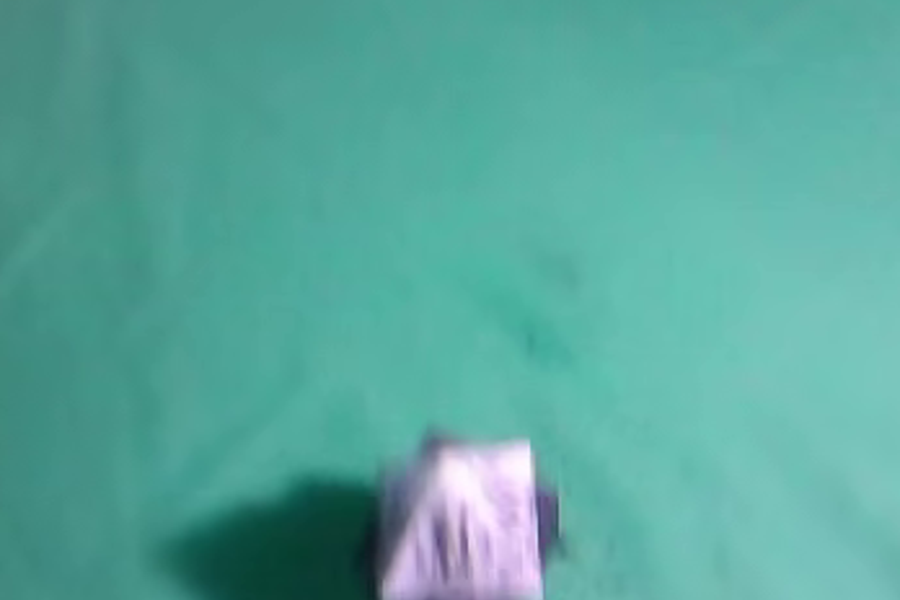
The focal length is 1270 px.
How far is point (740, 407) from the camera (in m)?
0.566
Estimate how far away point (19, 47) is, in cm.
69.8
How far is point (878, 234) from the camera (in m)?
0.603
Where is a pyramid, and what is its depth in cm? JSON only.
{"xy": [469, 523], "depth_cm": 46.1}
